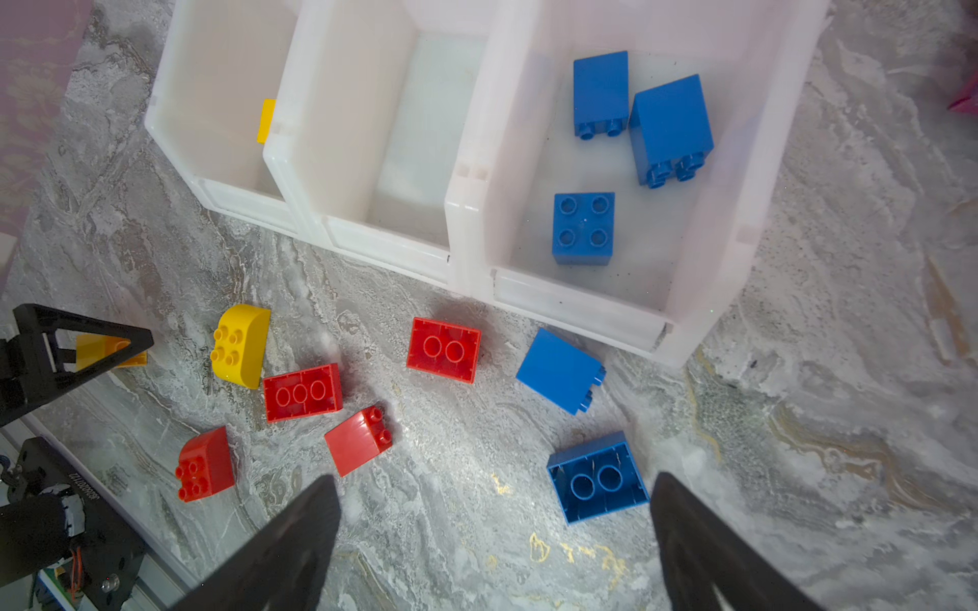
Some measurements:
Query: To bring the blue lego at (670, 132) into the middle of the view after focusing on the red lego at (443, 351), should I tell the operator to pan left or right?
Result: right
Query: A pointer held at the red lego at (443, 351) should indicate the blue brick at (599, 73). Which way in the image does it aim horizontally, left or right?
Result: right
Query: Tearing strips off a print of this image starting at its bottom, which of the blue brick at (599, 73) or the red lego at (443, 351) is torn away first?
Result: the red lego
